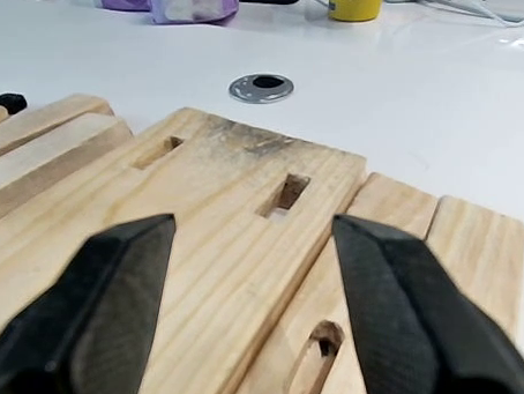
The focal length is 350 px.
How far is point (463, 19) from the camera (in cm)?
44.8
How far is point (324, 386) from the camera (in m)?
0.11
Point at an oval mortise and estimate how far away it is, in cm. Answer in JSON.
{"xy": [312, 368], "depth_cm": 12.0}
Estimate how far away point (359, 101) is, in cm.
29.2
